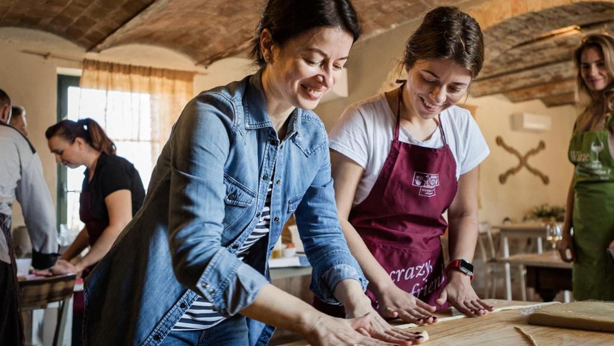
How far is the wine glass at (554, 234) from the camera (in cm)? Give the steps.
Edges: (554, 221), (553, 249)
Real size: about 20.3 cm
Size in the image = sqrt((554 - 553)^2 + (249 - 221)^2) = 28 px
Focal length: about 610 px
Depth = focal length * real size / size in the image = 610 * 20.3 / 28 = 442.2 cm
